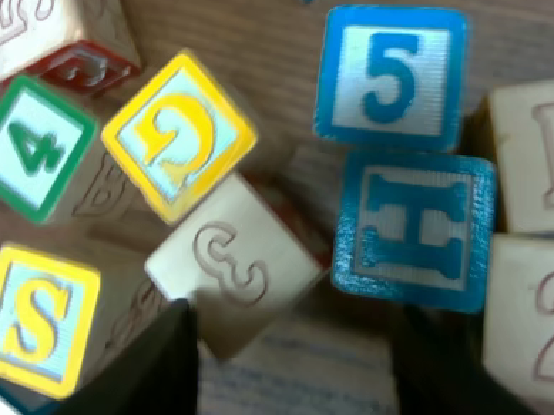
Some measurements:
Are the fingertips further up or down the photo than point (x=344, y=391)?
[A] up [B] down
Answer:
A
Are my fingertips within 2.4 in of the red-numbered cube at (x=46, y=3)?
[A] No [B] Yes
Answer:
A
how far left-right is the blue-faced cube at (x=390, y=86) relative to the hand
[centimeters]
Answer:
Right: 1.7 cm.
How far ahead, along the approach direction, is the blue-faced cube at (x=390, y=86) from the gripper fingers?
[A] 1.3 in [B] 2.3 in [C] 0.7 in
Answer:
C
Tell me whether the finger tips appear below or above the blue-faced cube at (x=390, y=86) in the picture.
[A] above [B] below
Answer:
B
